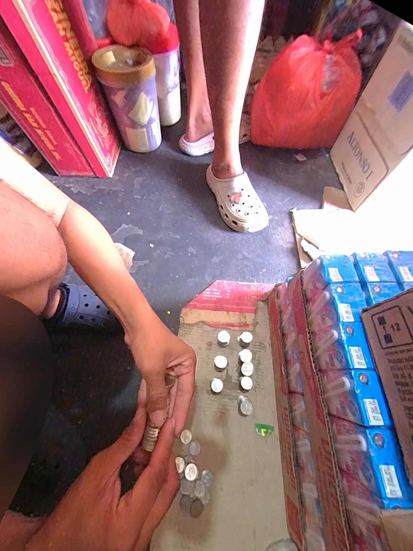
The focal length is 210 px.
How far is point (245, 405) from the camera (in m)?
0.387
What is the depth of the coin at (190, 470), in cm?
37.0
